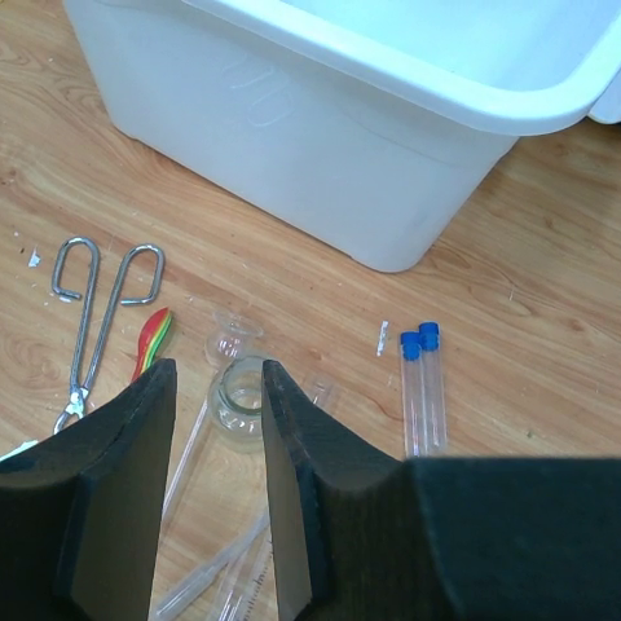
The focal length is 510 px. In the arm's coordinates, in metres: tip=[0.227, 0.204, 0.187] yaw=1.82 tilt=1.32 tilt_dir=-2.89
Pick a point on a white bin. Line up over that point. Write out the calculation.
White bin: pixel (356, 117)
Spot straight below the gripper: (227, 465)
Offset right in the image: about 0.063 m
Offset up in the image: about 0.141 m
Image right, in the arm's axes = (cos(yaw), sin(yaw)) = (cos(1.82), sin(1.82)) = (-0.247, 0.969)
Image up, in the arm's axes = (-sin(yaw), cos(yaw)) = (-0.969, -0.247)
Move = offset right * image right + offset up * image up = 0.063 * (-0.247, 0.969) + 0.141 * (-0.969, -0.247) = (-0.152, 0.026) m
New position = tip + move = (0.227, 0.204) + (-0.152, 0.026) = (0.075, 0.230) m
Distance to move = sqrt((-0.152)^2 + 0.026^2) = 0.154 m
Lined up before moving (within 0.02 m)? 0.154 >= 0.02, so no
